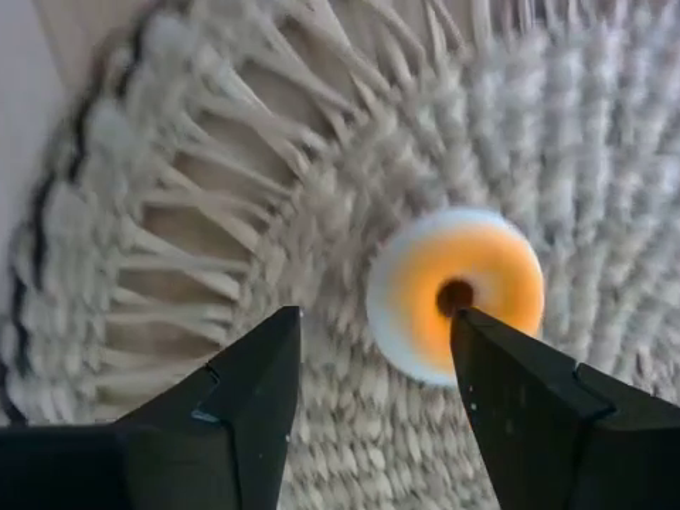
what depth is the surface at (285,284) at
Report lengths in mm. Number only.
131
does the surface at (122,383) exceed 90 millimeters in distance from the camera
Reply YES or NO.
YES.
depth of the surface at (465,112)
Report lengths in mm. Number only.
132
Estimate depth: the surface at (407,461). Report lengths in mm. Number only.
145
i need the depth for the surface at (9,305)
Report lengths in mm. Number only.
121
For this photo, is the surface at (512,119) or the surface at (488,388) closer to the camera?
surface at (488,388)
